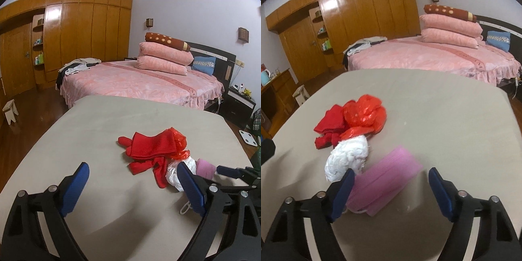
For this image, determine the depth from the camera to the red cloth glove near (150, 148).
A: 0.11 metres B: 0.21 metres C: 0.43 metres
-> B
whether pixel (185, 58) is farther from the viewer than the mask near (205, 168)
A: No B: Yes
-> B
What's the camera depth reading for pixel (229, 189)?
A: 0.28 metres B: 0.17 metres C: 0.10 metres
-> C
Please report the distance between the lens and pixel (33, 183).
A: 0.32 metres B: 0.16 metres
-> B
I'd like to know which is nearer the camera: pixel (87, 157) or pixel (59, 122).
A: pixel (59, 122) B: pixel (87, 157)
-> B
